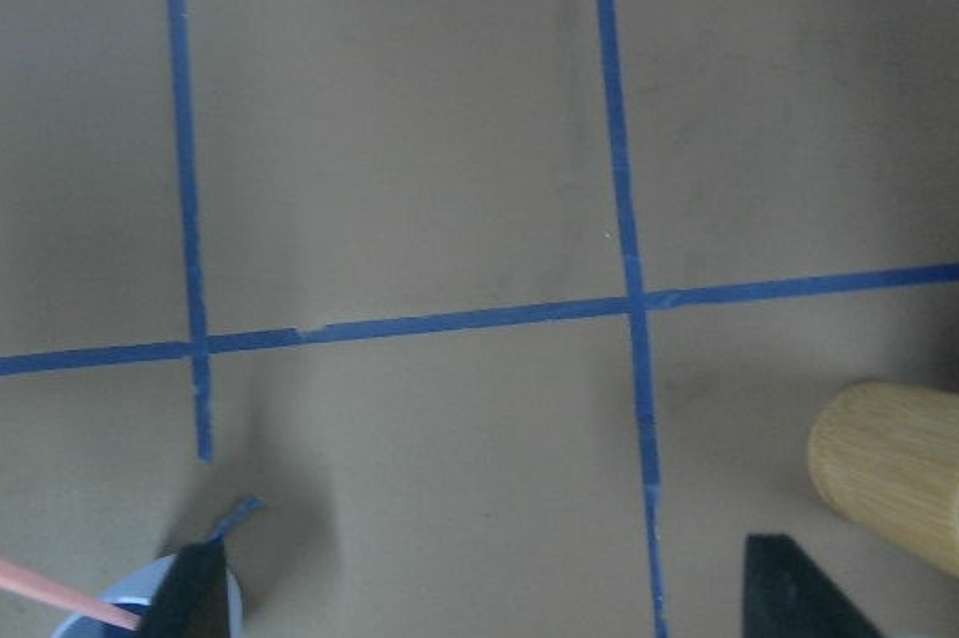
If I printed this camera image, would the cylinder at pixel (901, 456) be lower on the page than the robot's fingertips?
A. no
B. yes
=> A. no
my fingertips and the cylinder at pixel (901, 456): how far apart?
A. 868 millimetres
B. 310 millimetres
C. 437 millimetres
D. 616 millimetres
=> B. 310 millimetres
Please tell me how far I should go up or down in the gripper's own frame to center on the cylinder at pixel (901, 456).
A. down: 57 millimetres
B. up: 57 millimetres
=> A. down: 57 millimetres
